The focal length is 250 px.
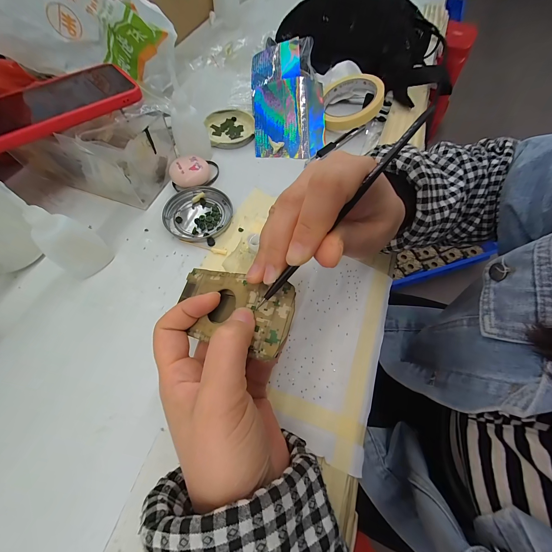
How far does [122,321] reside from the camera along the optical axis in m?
0.242

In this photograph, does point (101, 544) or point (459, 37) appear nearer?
point (101, 544)

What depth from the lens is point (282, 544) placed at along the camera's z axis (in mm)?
103

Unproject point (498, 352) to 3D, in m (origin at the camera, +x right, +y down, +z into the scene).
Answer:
(0.187, 0.064, 0.211)

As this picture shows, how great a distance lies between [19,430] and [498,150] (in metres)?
0.520

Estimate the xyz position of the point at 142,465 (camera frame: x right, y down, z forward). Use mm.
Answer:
(-103, 146, 193)

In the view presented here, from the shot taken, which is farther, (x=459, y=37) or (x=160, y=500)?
(x=459, y=37)

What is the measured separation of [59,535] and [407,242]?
1.123 ft

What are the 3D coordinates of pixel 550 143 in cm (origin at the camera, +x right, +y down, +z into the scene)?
(24.4, -11.7, 22.2)

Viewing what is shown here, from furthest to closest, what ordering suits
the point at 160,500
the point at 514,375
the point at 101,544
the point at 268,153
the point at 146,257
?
the point at 268,153 > the point at 146,257 > the point at 514,375 > the point at 101,544 > the point at 160,500

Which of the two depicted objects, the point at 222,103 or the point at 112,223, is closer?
the point at 112,223

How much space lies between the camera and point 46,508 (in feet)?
0.597

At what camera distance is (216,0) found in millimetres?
548

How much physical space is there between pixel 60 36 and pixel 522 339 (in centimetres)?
56.1

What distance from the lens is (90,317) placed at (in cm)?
24.4

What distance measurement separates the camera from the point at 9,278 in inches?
10.24

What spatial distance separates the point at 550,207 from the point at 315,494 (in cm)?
28.4

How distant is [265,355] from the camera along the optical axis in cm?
14.1

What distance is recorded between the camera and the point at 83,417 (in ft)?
0.673

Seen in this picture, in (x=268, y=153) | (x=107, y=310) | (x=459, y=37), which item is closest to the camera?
(x=107, y=310)

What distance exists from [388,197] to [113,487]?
0.283 metres

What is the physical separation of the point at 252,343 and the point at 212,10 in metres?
0.772

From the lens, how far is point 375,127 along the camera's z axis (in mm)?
390
